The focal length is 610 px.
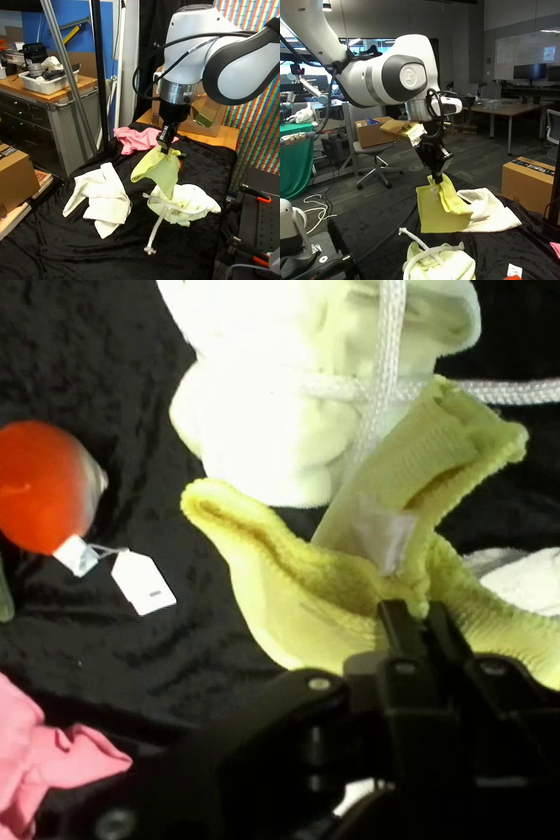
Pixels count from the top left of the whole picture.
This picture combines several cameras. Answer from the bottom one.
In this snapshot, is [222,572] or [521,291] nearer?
[521,291]

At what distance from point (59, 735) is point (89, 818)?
0.43 meters

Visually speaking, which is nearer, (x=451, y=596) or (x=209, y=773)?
(x=209, y=773)

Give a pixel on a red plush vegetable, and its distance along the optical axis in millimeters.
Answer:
[31, 484], 366 millimeters

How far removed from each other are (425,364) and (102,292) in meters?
0.21

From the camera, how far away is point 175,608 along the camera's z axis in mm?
473

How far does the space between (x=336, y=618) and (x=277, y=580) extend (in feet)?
0.07

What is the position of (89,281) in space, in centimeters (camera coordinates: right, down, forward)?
(-11.8, -17.3, 38.5)

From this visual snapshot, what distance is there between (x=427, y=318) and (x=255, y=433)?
0.383 feet

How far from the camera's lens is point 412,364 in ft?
1.11

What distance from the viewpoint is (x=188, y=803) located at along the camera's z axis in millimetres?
89

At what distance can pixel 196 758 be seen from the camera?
0.10m

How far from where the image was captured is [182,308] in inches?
13.29

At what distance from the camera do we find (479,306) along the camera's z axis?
1.091 ft

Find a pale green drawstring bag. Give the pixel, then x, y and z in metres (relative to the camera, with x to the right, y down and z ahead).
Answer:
(266, 422), at (-0.008, -0.083, 0.368)

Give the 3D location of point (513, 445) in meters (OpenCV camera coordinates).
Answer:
(0.068, -0.033, 0.175)

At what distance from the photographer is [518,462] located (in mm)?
400

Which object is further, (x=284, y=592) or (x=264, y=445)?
(x=264, y=445)

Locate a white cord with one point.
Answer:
[543, 389]

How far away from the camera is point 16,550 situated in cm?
46.0
